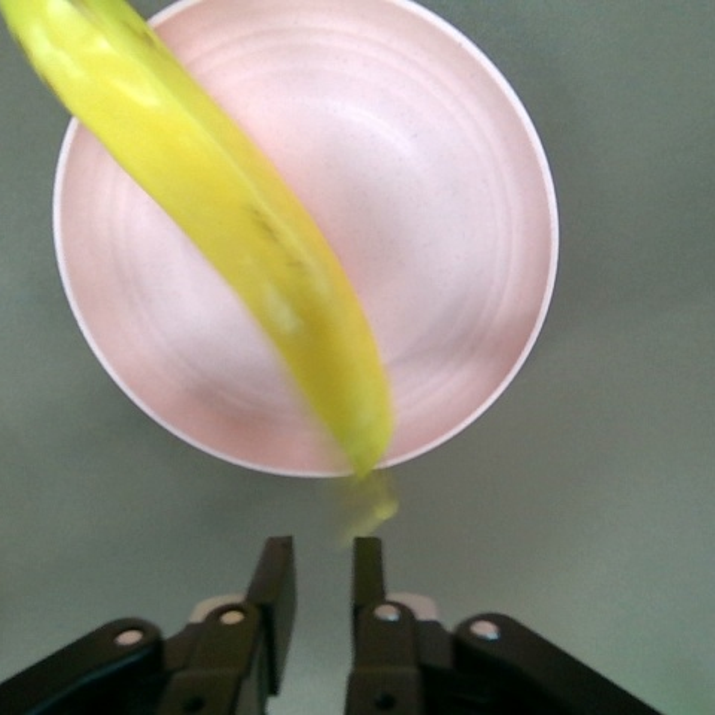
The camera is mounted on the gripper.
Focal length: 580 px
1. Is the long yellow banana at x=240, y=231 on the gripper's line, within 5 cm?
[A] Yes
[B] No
B
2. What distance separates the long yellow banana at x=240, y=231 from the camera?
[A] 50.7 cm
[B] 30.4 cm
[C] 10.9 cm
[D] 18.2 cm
D
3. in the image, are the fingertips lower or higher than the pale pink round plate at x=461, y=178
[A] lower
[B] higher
A
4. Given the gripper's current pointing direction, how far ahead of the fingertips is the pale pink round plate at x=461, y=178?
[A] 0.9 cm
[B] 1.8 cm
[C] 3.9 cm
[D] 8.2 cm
D
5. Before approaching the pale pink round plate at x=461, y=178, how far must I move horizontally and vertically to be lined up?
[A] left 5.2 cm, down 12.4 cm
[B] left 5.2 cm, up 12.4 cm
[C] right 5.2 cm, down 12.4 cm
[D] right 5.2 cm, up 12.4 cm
D
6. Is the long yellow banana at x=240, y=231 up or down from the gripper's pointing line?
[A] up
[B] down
A
